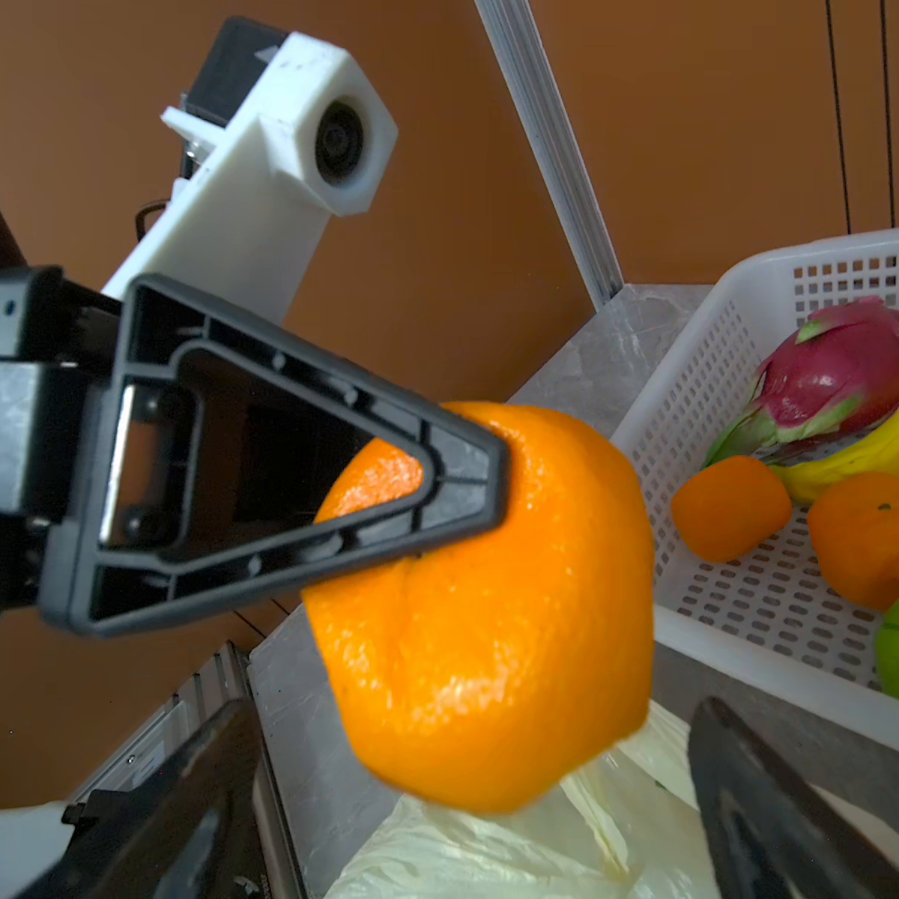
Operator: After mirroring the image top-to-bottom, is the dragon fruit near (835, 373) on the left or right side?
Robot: Right.
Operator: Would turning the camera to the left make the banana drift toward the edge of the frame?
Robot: Yes.
